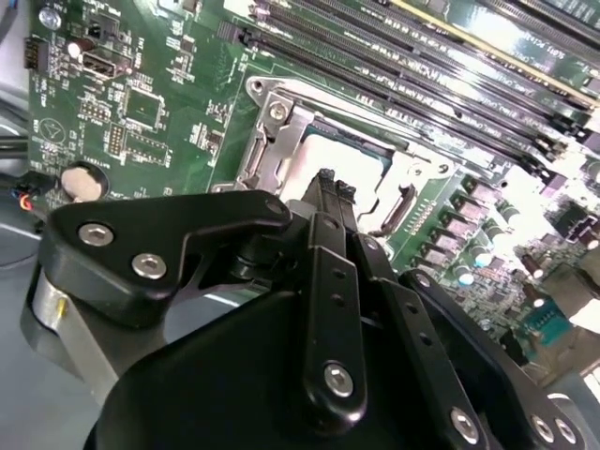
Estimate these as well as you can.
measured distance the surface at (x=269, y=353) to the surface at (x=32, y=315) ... 0.05 m
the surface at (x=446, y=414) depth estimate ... 0.06 m
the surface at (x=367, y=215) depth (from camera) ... 0.18 m
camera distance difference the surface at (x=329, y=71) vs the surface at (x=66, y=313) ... 0.08 m
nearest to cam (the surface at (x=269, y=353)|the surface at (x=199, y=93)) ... the surface at (x=269, y=353)
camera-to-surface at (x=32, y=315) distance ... 0.08 m
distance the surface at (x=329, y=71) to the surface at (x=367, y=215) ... 0.07 m
